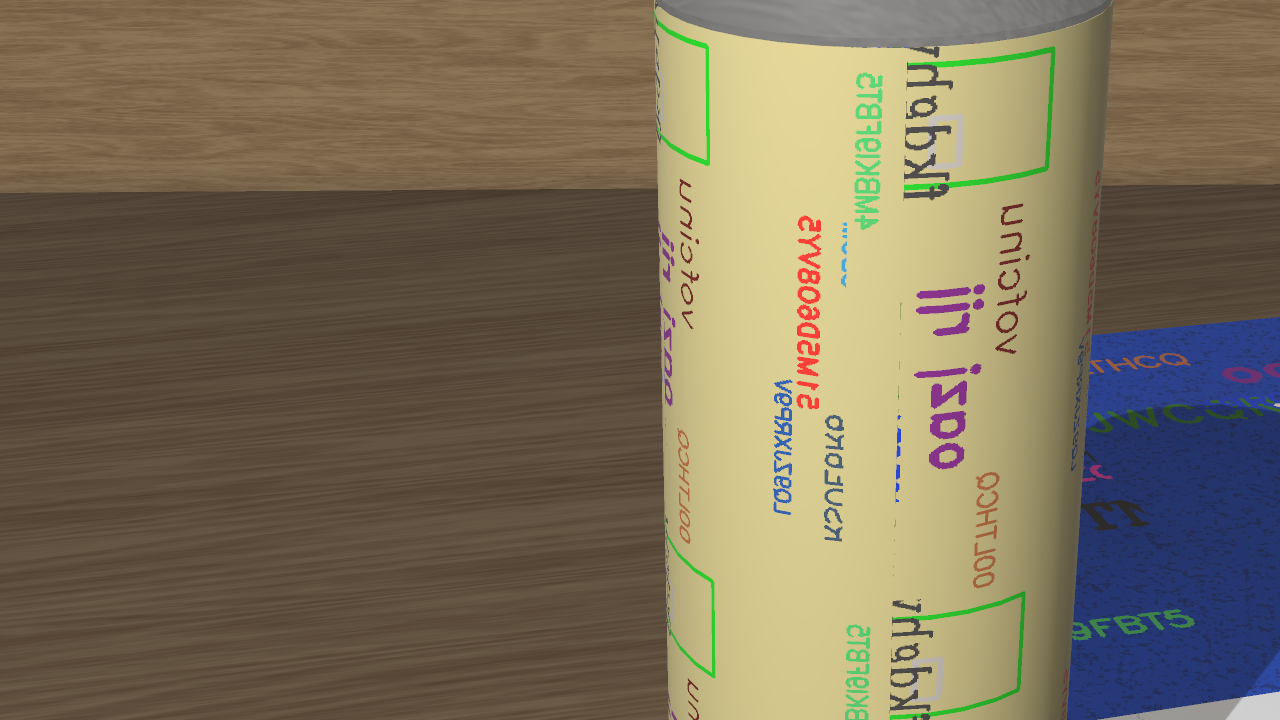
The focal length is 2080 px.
Q1. Judge whether the surface at x=648, y=202 lies more than 7 ft away from the camera. Reply YES or NO.
A1. YES.

Q2. Judge whether the surface at x=960, y=561 lies more than 2 ft away from the camera. Reply YES or NO.
A2. NO.

Q3. Judge whether the surface at x=228, y=413 lies more than 10 ft away from the camera. Reply YES or NO.
A3. NO.

Q4. Judge whether the surface at x=970, y=717 lies more than 2 ft away from the camera. Reply YES or NO.
A4. NO.

Q5. Judge whether the surface at x=649, y=396 lies more than 10 ft away from the camera. Reply YES or NO.
A5. NO.

Q6. Judge whether the surface at x=408, y=695 lies more than 8 ft away from the camera. Reply YES or NO.
A6. NO.

